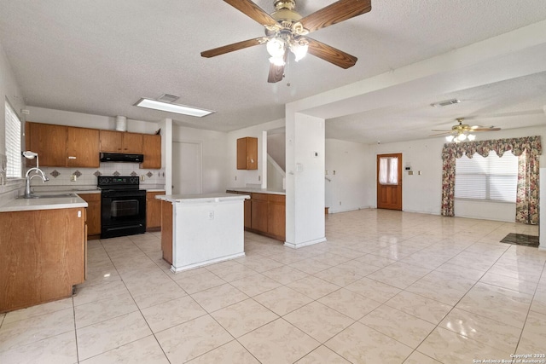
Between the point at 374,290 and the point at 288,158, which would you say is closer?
the point at 374,290

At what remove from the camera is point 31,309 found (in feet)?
7.27

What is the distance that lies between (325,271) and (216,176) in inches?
176

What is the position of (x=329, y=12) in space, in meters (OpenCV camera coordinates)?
(0.34, -1.02, 1.50)

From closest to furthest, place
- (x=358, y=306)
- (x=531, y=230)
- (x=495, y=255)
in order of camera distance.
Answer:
1. (x=358, y=306)
2. (x=495, y=255)
3. (x=531, y=230)

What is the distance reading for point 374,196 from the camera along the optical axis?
9250mm

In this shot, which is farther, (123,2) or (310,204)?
(310,204)

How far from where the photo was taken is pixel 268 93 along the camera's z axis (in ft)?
12.2

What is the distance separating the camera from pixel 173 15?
6.42 feet

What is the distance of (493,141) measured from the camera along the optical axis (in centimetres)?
657

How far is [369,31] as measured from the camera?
2.15 meters

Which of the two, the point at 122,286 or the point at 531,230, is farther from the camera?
the point at 531,230

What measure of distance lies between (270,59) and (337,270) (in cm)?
251

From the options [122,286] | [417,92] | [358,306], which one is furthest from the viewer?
[417,92]

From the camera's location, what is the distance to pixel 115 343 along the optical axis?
1740mm

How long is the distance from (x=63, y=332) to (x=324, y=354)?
193 cm

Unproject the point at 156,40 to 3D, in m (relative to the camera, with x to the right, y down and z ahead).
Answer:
(-1.08, -1.31, 2.30)

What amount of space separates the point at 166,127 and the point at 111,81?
206 centimetres

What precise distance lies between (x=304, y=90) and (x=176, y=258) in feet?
9.29

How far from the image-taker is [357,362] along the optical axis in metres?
1.56

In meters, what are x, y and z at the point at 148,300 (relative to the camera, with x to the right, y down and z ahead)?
(-1.17, 1.12, 2.36)

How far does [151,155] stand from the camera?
5.45m

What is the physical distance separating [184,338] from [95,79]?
3286 mm
